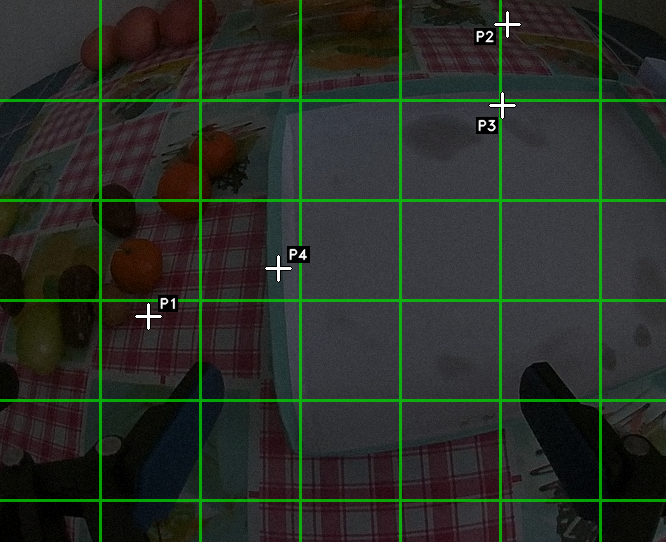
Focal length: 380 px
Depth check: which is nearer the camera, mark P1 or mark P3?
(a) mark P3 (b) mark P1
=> b
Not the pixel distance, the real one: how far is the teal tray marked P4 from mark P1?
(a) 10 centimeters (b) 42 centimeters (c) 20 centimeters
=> a
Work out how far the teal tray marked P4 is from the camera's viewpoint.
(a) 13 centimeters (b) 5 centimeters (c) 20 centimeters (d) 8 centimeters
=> c
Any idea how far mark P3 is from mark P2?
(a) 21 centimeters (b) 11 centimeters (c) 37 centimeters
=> a
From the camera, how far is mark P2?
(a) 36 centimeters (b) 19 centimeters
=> a
